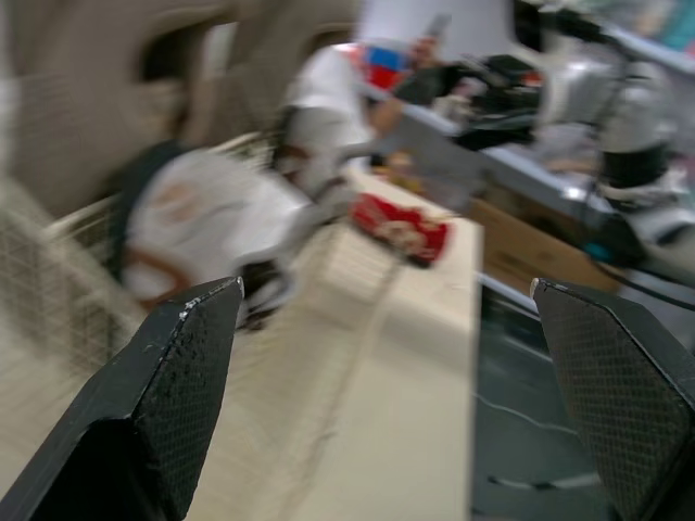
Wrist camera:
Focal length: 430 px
| the point at (249, 102) distance from lens | 284 millimeters. |
| depth to the point at (445, 290) | 590 millimeters. |
| the point at (276, 135) range from camera | 302 millimeters. |
| the point at (286, 424) camera depth | 333 millimeters. |
| d_depth(the point at (154, 113), the point at (176, 483)) | 137 millimeters. |
| the point at (431, 237) z distance from camera | 597 millimeters. |
